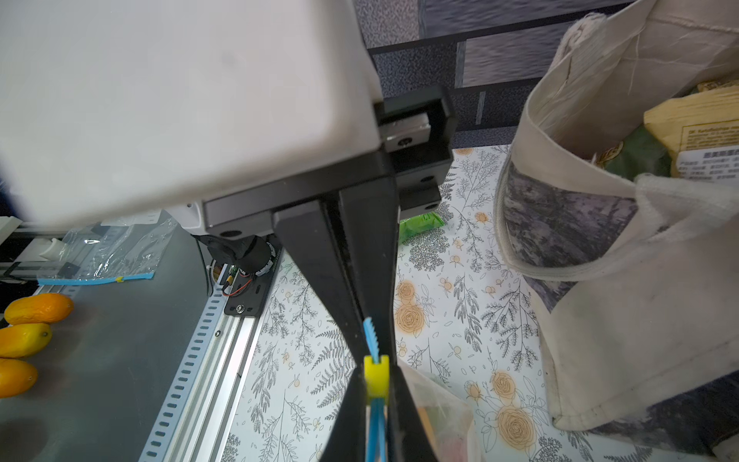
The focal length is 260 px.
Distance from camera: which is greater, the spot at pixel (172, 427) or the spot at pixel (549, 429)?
spot at pixel (172, 427)
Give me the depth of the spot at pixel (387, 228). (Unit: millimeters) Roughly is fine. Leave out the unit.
89
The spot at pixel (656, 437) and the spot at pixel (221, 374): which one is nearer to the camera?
spot at pixel (656, 437)
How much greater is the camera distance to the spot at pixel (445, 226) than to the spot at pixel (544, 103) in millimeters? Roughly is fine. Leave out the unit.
261
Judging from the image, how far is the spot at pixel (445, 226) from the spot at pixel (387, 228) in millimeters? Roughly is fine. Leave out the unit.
405
